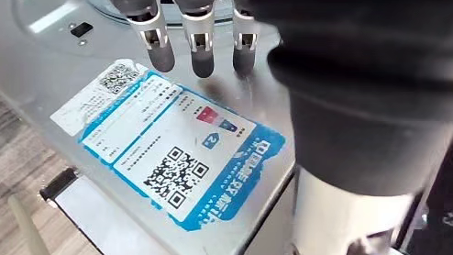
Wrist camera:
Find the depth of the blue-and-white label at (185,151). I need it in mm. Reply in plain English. The blue-and-white label at (185,151) is at a depth of 135 millimetres.
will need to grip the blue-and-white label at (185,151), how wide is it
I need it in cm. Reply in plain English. A grasp on the blue-and-white label at (185,151) requires a jaw opening of about 6.0 centimetres.
